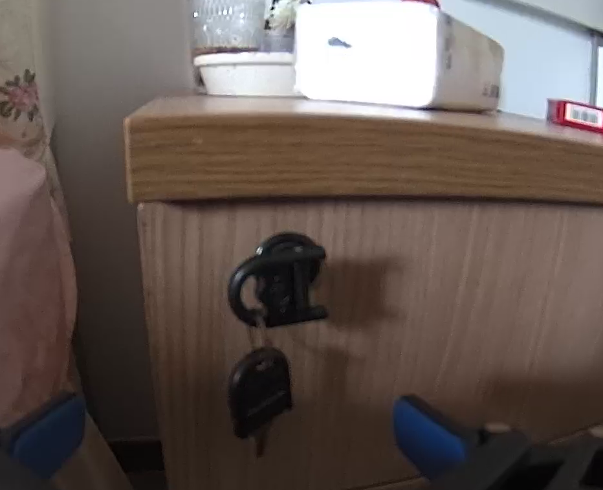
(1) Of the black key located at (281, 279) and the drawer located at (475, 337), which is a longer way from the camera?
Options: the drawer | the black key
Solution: the drawer
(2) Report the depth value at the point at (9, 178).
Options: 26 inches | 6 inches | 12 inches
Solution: 12 inches
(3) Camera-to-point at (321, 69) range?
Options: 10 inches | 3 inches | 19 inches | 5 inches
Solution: 10 inches
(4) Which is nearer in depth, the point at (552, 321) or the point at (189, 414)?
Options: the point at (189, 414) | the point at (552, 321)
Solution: the point at (189, 414)
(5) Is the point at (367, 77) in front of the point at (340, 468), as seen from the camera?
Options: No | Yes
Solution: No
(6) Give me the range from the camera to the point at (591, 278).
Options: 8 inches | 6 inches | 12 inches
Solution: 8 inches
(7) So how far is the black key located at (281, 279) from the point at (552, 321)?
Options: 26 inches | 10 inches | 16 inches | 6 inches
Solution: 6 inches
